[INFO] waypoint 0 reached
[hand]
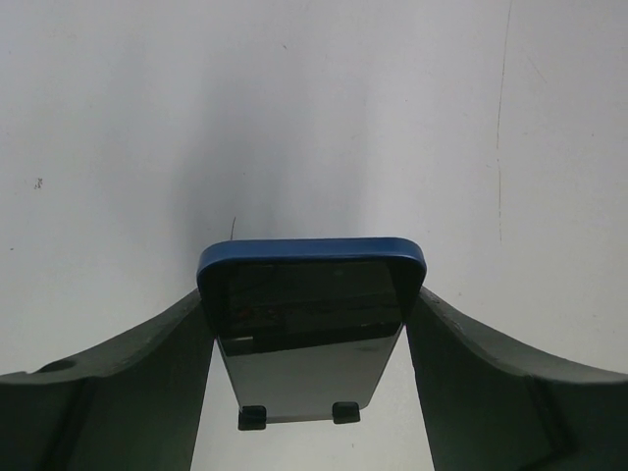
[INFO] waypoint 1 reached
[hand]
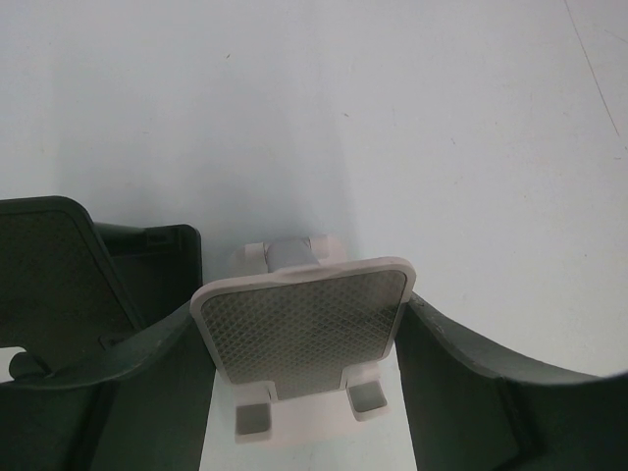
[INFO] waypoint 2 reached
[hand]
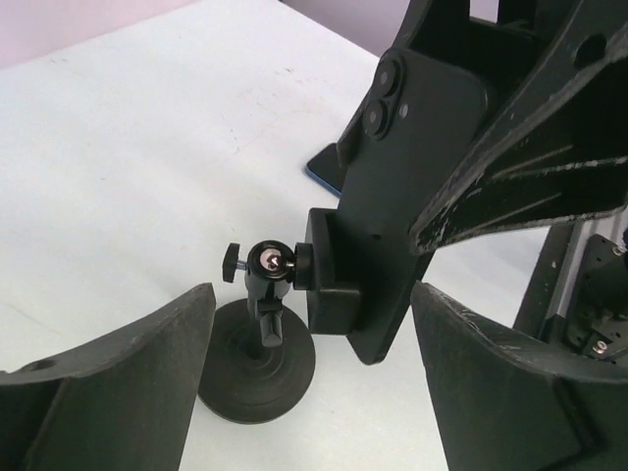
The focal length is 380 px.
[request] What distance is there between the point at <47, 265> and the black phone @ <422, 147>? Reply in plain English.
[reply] It comes to 15 in.
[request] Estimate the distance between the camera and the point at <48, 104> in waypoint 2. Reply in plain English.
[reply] That's 19 in.
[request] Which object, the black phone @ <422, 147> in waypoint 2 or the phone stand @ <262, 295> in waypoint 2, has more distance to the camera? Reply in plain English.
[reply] That would be the phone stand.
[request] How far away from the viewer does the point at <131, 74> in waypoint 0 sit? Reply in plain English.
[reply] It's about 11 in away.
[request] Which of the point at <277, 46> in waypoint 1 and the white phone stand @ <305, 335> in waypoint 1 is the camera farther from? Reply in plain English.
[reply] the point at <277, 46> in waypoint 1
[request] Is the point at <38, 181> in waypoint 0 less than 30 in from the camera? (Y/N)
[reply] Y
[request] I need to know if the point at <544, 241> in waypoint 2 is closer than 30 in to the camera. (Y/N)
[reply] Y
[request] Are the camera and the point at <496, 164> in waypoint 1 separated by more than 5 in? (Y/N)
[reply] Y
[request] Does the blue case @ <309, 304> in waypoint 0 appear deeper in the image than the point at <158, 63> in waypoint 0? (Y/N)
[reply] N
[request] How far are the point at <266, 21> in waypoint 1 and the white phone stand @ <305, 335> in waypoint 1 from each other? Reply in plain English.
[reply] 10 in or so.
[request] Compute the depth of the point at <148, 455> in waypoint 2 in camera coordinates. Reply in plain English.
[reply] Looks like 4 in.
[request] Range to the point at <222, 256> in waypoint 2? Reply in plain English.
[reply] I'd say 16 in.
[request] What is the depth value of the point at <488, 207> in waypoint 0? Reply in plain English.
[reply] The point at <488, 207> in waypoint 0 sits about 12 in away.
